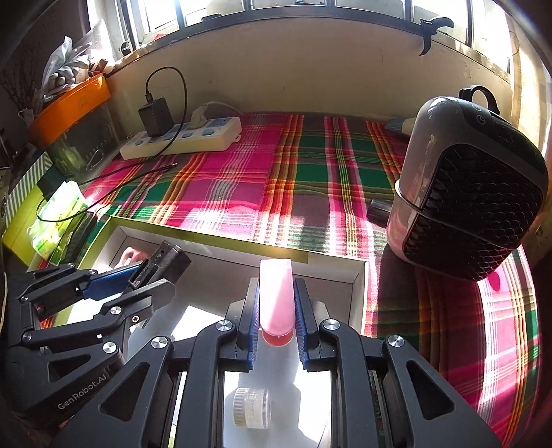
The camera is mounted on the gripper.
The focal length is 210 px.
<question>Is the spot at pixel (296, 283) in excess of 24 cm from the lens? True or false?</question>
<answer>False</answer>
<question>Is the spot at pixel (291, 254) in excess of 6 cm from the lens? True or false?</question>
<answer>True</answer>
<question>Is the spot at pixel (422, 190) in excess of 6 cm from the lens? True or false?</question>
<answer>True</answer>
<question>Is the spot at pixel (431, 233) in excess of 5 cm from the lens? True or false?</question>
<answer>True</answer>
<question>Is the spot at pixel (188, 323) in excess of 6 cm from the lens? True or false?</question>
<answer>True</answer>
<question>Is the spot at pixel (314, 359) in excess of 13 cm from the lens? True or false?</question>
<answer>False</answer>
